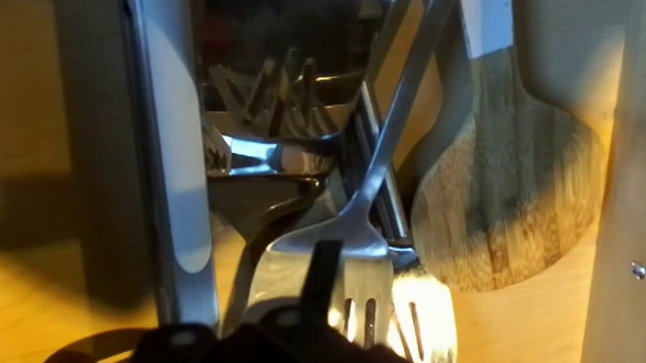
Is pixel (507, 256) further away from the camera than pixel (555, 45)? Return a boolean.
True

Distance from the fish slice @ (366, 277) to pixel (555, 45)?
13.3 cm.

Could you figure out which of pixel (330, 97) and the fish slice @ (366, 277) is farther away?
The fish slice @ (366, 277).

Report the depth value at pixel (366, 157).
24.5 cm.

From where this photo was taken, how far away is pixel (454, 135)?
25.6 cm.

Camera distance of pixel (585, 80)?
25.9 cm.

